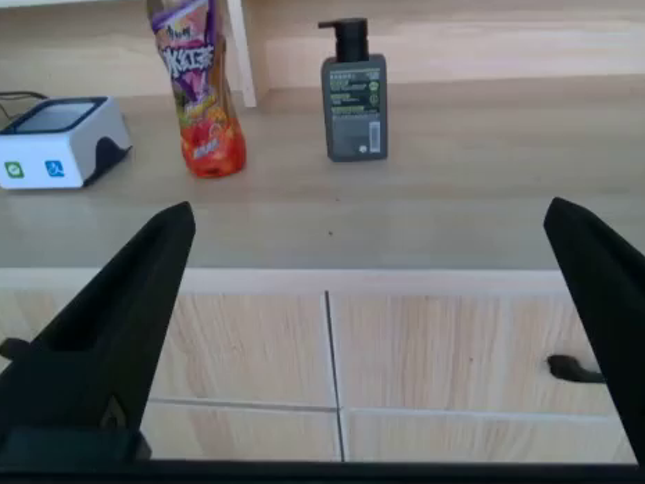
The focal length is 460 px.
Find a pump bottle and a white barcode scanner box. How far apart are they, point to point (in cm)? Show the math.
Pump bottle: pixel (353, 97), depth: about 43.2 cm
White barcode scanner box: pixel (52, 142), depth: about 43.9 cm
Gap across the image: about 29.3 cm
Depth gap = 43.9 - 43.2 = 0.7 cm
Distance = sqrt(gap across the image^2 + depth gap^2) = sqrt(29.3^2 + 0.7^2) = 29.3 cm
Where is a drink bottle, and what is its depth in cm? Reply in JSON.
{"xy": [199, 81], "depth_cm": 40.8}
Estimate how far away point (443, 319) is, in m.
0.33
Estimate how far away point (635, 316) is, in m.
0.08
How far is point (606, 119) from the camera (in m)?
0.53
